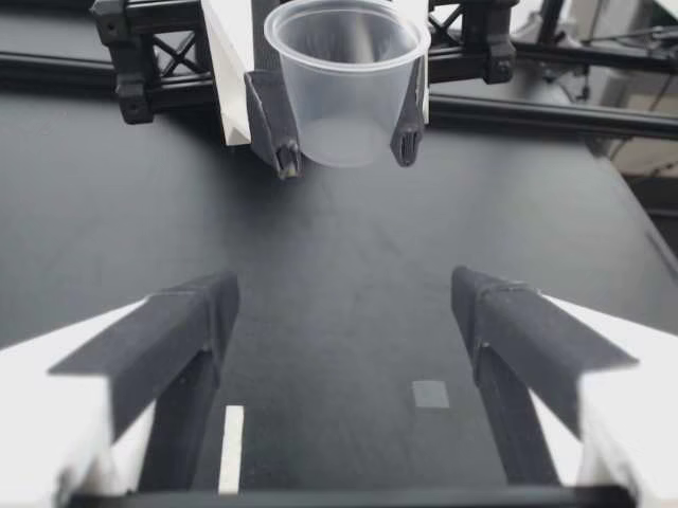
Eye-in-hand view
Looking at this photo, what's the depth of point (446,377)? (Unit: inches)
14.7 inches.

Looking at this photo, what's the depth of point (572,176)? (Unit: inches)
21.7 inches.

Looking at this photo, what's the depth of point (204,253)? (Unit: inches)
16.7 inches.

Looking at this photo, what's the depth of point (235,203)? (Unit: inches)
18.4 inches.

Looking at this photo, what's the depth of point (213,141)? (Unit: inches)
20.6 inches.

